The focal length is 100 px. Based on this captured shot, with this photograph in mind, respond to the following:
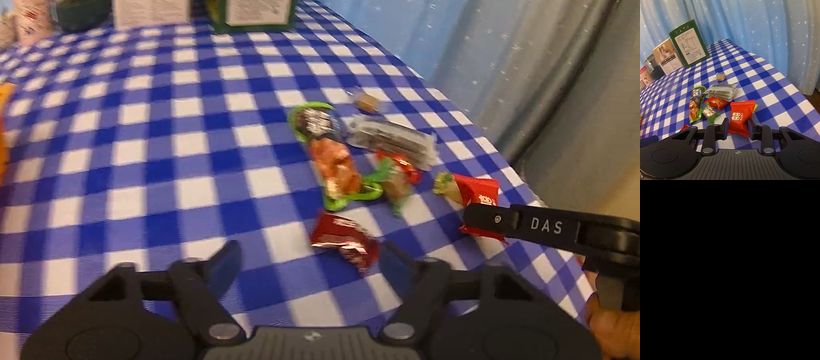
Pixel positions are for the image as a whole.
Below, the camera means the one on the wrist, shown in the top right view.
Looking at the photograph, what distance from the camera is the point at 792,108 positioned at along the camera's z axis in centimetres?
17.5

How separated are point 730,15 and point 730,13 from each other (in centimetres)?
1.3

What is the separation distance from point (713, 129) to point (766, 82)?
0.200 metres

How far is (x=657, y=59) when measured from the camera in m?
0.477

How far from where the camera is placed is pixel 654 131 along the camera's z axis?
24.6 centimetres

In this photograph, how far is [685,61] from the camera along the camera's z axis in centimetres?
45.4

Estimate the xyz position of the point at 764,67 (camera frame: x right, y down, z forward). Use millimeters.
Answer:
(102, -69, 296)

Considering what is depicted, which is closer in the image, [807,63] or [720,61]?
[720,61]

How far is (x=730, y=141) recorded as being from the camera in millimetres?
171

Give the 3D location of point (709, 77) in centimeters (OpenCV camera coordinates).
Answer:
(-7.0, -4.4, 34.7)

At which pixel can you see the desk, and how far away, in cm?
(766, 77), 26.1 cm

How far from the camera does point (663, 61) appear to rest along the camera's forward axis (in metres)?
0.496

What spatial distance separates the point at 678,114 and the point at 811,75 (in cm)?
111.2

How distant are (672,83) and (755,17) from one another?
67.3 cm

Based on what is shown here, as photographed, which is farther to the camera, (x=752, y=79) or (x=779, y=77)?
(x=752, y=79)

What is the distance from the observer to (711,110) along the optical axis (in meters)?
0.212

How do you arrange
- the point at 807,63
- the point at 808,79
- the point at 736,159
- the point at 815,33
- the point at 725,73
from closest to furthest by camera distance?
the point at 736,159, the point at 725,73, the point at 815,33, the point at 807,63, the point at 808,79

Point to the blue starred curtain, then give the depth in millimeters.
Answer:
(752,21), 614 millimeters

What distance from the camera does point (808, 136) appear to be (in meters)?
0.125
